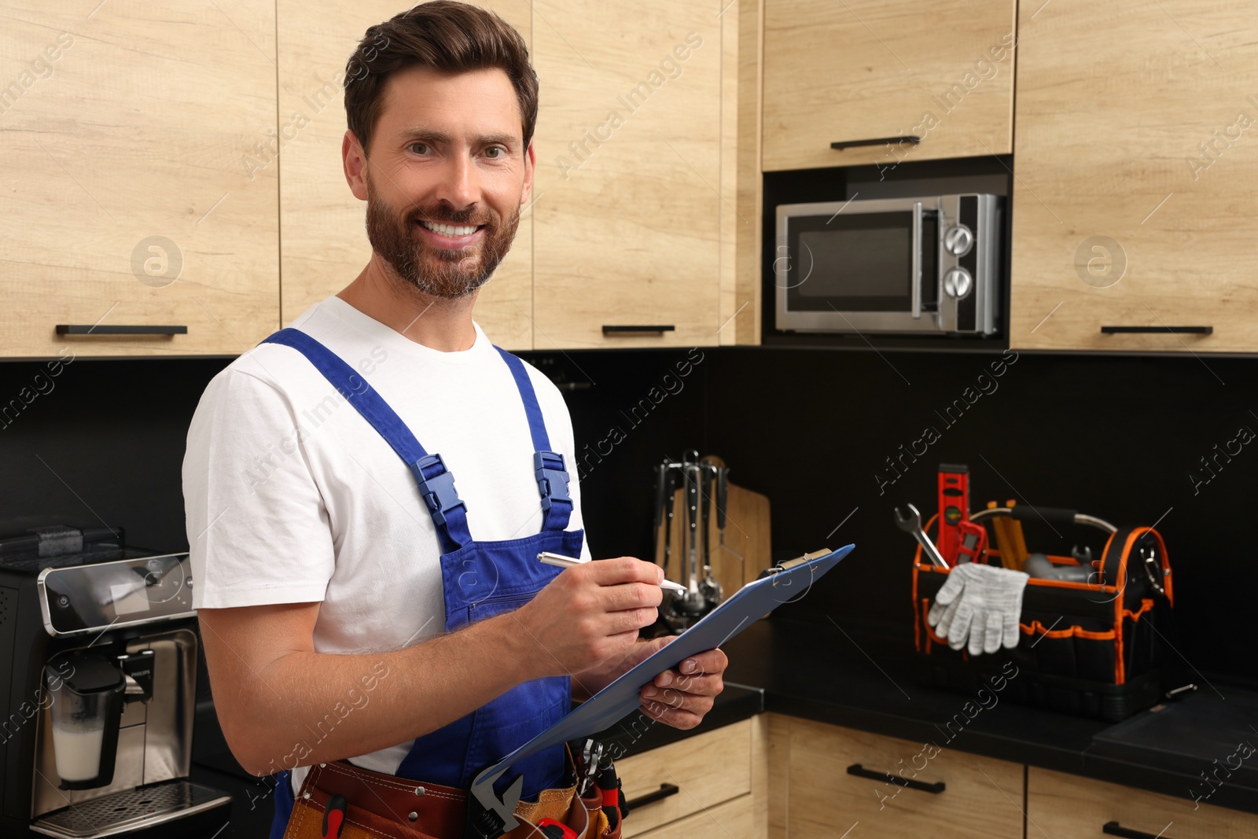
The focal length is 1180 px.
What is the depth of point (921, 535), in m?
2.072
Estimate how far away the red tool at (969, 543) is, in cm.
206.4
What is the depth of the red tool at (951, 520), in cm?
210.0
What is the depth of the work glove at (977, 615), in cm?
196.5
